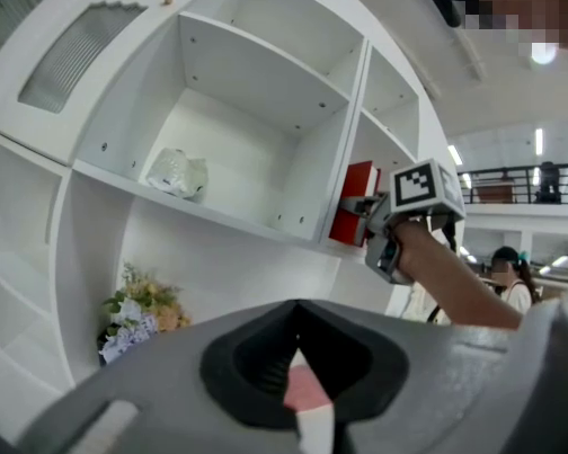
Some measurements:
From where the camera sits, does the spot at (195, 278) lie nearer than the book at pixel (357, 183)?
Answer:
Nope
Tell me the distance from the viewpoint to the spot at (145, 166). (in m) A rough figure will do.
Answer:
0.36m
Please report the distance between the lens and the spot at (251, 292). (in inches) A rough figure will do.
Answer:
20in
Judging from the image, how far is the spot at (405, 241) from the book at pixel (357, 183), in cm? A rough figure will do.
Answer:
16cm
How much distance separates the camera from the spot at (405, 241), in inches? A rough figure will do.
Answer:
7in
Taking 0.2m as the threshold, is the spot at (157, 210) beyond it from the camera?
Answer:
Yep
